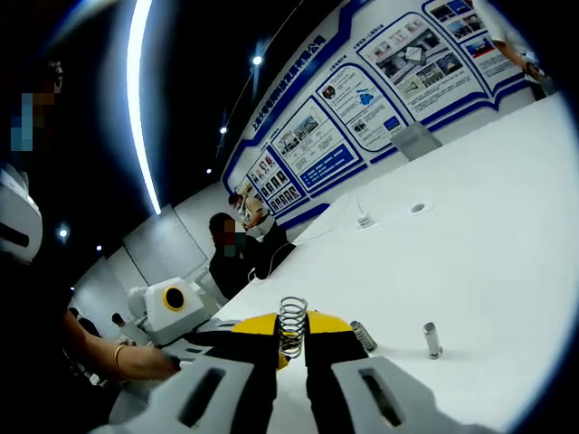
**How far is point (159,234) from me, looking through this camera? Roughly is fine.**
389 centimetres

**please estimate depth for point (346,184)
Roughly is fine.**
258 centimetres

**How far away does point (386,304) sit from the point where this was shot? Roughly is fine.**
24 centimetres

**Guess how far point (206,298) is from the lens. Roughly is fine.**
243 centimetres

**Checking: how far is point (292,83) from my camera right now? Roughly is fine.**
206 centimetres

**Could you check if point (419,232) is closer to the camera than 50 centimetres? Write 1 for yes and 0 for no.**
1

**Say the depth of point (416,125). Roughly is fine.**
114 centimetres

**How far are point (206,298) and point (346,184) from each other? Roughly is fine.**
261 centimetres

